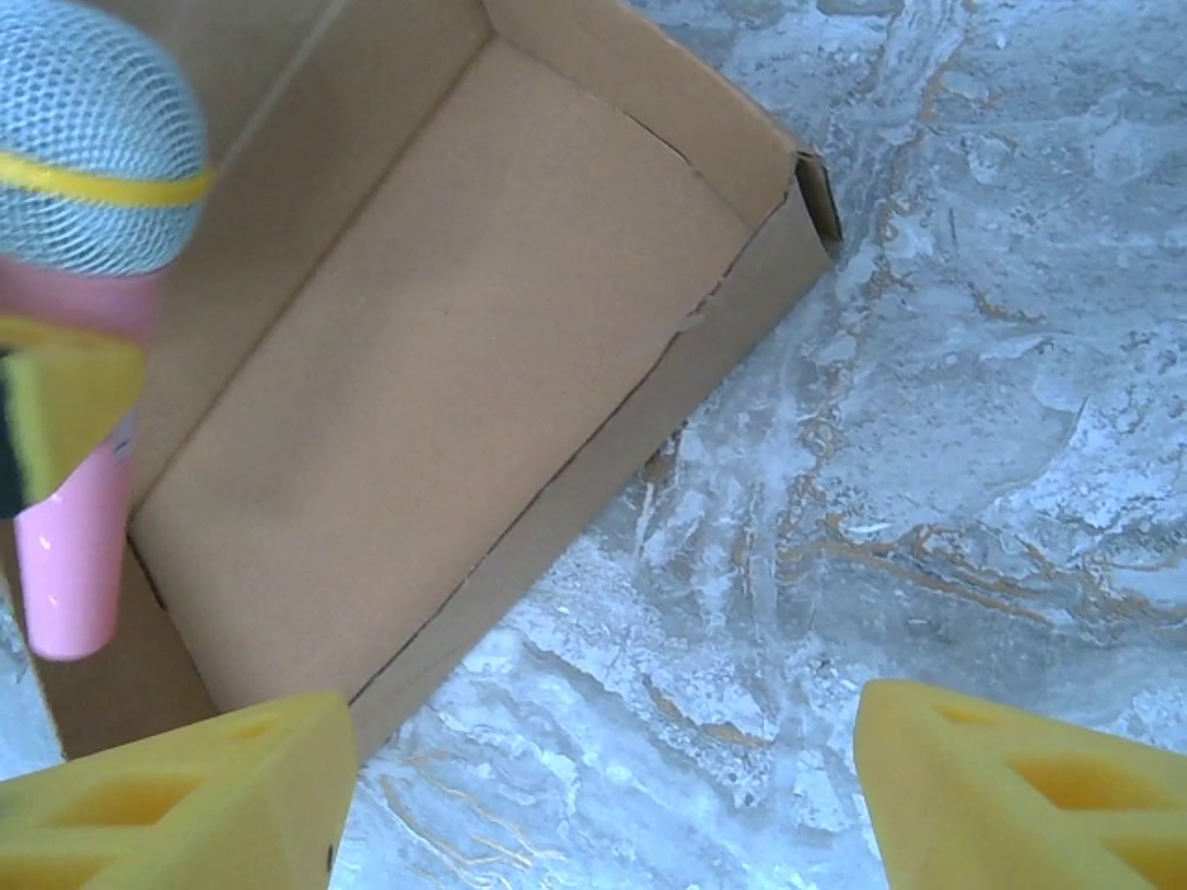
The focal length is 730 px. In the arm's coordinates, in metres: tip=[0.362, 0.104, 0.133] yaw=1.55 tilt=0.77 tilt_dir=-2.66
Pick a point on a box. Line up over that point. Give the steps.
Box: at (501, 232)
Spot straight below the gripper: (785, 654)
Error right in the image: about -0.087 m
Error up in the image: about 0.144 m
Image right, in the arm's axes = (cos(yaw), sin(yaw)) = (cos(1.55), sin(1.55)) = (0.021, 1.000)
Image up, in the arm's axes = (-sin(yaw), cos(yaw)) = (-1.000, 0.021)
Move = error right * image right + error up * image up = -0.087 * (0.021, 1.000) + 0.144 * (-1.000, 0.021) = (-0.146, -0.084) m
New position = tip + move = (0.362, 0.104) + (-0.146, -0.084) = (0.216, 0.020) m
Length of the move = sqrt((-0.146)^2 + (-0.084)^2) = 0.168 m
Lined up already (within 0.02 m)? 0.168 >= 0.02, so no
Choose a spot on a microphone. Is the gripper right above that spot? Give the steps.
Microphone: at (104, 171)
Spot straight below the gripper: (785, 654)
Error right in the image: about -0.117 m
Error up in the image: about 0.112 m
Image right, in the arm's axes = (cos(yaw), sin(yaw)) = (cos(1.55), sin(1.55)) = (0.021, 1.000)
Image up, in the arm's axes = (-sin(yaw), cos(yaw)) = (-1.000, 0.021)
Move = error right * image right + error up * image up = -0.117 * (0.021, 1.000) + 0.112 * (-1.000, 0.021) = (-0.114, -0.115) m
New position = tip + move = (0.362, 0.104) + (-0.114, -0.115) = (0.248, -0.011) m
Length of the move = sqrt((-0.114)^2 + (-0.115)^2) = 0.162 m
Lined up (within 0.02 m)? 0.162 >= 0.02, so no
